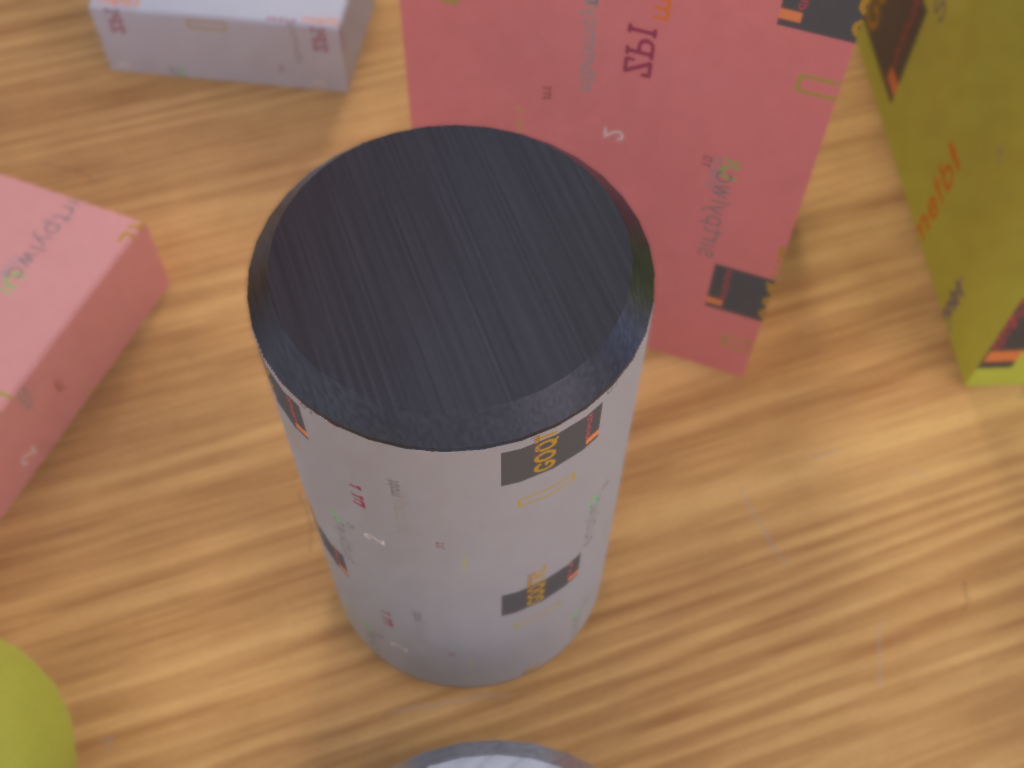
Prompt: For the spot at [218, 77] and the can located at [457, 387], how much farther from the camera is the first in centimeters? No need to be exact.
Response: The depth of the spot at [218, 77] minus the depth of the can located at [457, 387] comes out to 21 centimeters.

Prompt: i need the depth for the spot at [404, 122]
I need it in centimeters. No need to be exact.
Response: Seen from the camera, the spot at [404, 122] lies at a depth of 36 centimeters.

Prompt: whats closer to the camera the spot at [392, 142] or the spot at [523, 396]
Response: Of the spot at [392, 142] and the spot at [523, 396], the shallower in depth is the spot at [523, 396].

